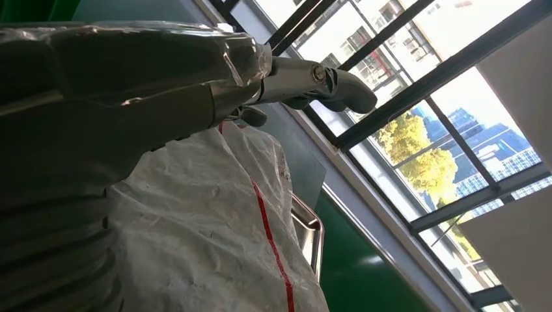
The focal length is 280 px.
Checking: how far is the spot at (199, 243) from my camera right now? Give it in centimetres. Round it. Around 18 cm.
